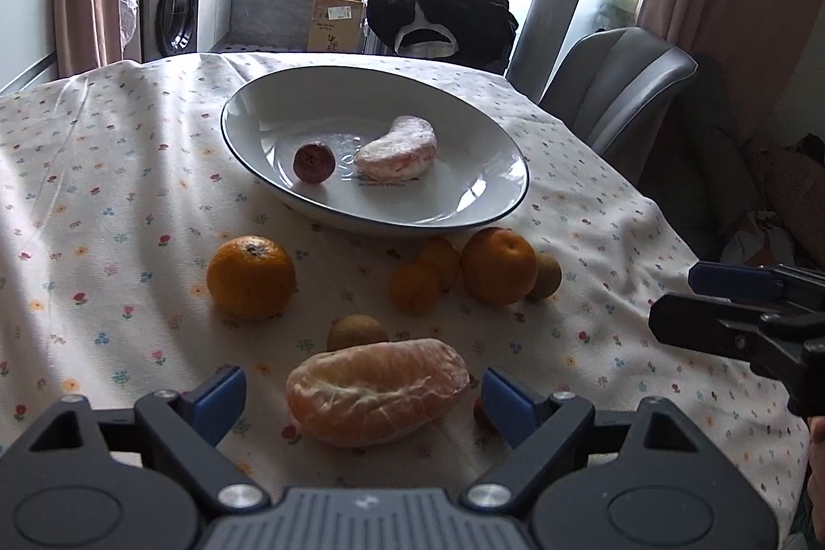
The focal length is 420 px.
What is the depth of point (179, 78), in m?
0.346
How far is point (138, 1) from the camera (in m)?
1.116
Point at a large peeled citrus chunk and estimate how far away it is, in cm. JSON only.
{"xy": [377, 391], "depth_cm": 15.6}
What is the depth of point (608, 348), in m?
0.225
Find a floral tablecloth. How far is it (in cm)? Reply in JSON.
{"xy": [57, 233], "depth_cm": 20.2}
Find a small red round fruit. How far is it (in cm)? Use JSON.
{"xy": [314, 163], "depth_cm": 25.2}
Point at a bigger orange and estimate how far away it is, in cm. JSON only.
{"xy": [498, 265], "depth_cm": 20.9}
